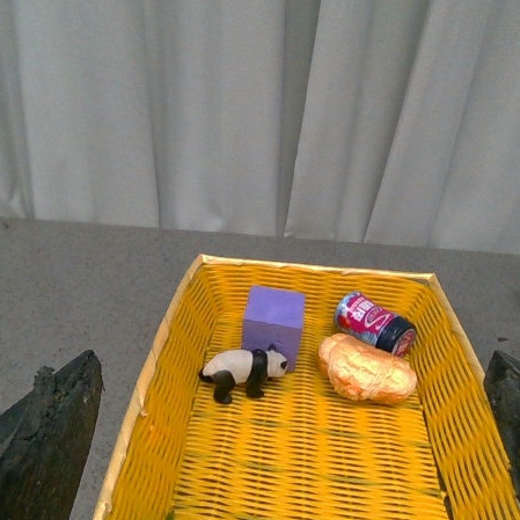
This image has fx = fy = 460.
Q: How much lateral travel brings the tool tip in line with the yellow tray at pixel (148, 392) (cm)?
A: 8.8 to the left
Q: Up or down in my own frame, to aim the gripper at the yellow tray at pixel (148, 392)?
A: down
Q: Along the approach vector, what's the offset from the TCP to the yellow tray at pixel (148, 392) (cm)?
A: 19.9
